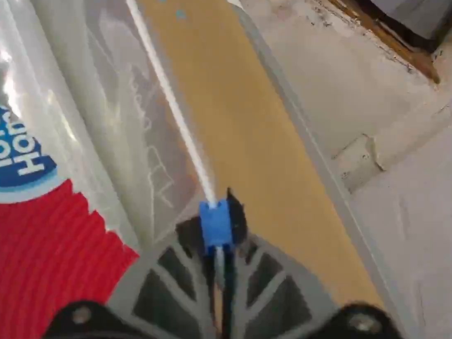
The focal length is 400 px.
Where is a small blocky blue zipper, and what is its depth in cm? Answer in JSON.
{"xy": [216, 227], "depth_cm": 10.5}
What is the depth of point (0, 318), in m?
0.161
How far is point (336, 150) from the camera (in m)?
1.762
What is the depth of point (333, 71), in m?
1.508
